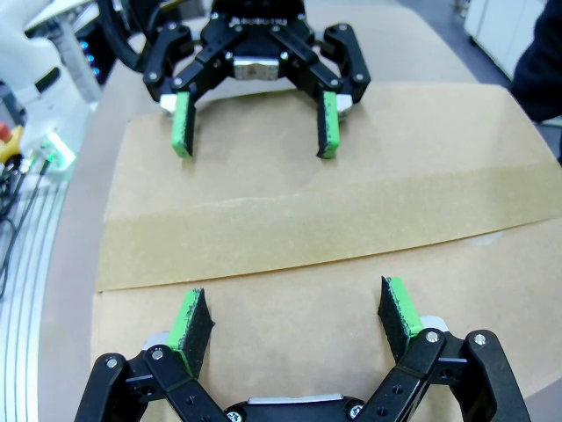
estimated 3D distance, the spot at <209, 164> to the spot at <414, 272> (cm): 14
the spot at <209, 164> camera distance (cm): 20
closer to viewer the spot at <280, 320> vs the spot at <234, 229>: spot at <280, 320>
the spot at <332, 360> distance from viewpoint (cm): 13
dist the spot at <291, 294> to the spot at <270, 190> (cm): 6
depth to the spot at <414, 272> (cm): 15
